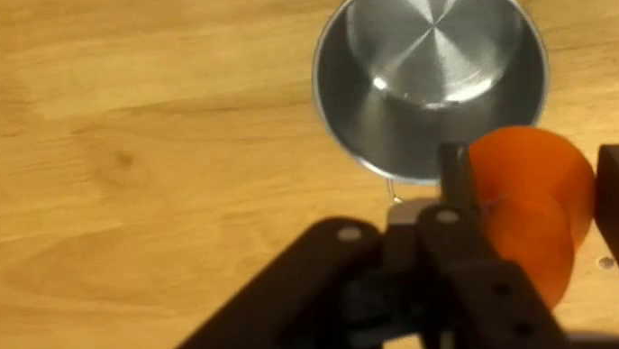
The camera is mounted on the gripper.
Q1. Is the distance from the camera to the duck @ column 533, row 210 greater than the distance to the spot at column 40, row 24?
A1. no

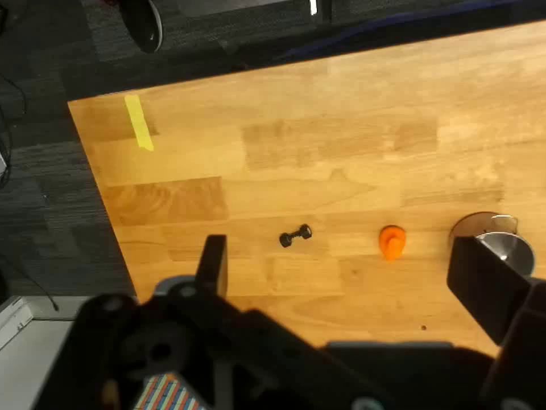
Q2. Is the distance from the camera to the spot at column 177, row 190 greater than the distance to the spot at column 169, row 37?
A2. no

